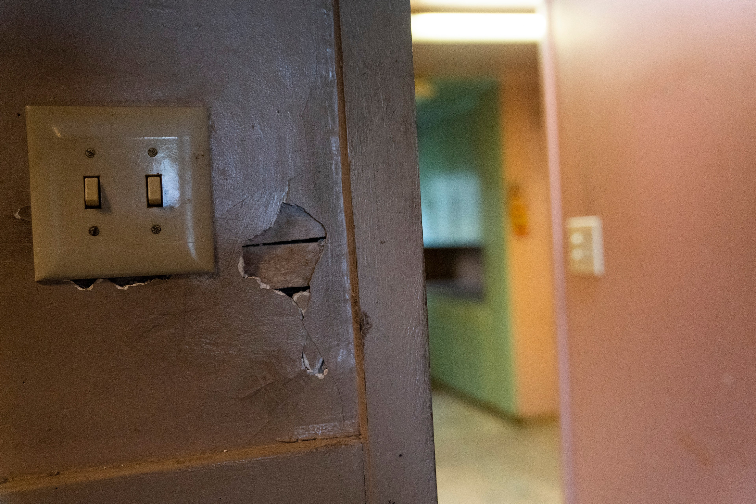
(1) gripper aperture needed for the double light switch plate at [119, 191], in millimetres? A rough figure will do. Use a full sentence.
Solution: The true width of the double light switch plate at [119, 191] is 117 mm.
